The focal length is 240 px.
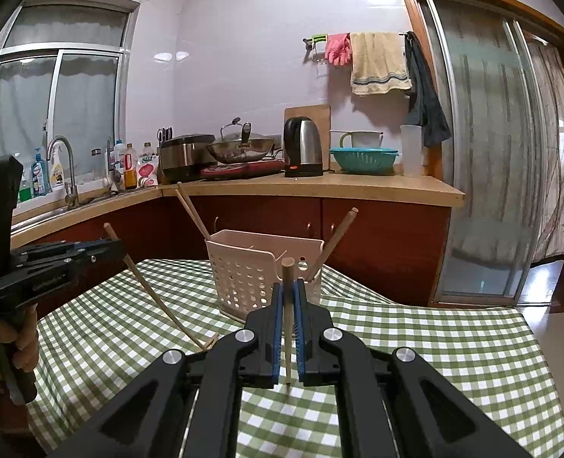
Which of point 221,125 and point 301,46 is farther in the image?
point 221,125

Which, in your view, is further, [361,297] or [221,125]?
[221,125]

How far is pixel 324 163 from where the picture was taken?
110.6 centimetres

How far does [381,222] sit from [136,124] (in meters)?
1.607

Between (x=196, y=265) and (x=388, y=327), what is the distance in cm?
51.4

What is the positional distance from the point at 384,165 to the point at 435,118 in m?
0.375

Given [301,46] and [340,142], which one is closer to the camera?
[340,142]

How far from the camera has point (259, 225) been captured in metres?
0.789

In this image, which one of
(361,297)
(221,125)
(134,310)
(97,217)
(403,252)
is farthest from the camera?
(221,125)

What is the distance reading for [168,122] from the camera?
152.1cm

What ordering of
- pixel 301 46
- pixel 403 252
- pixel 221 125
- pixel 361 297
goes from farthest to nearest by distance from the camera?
pixel 221 125, pixel 301 46, pixel 403 252, pixel 361 297

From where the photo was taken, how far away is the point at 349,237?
0.668 meters

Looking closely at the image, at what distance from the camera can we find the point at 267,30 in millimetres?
1066

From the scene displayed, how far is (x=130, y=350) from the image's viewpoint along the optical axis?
0.960 feet

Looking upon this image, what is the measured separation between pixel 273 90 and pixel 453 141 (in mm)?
1043

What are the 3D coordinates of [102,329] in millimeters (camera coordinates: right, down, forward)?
(-358, 197, 331)

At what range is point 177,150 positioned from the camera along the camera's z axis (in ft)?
3.350

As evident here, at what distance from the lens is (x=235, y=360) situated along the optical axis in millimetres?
62

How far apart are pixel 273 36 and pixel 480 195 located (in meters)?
1.603

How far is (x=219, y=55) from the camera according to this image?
4.081 ft

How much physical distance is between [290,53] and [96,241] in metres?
1.382

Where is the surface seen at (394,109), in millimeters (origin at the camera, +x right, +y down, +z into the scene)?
(551, -590, 949)

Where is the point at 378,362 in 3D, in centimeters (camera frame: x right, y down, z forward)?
(3.1, 4.3, 6.1)
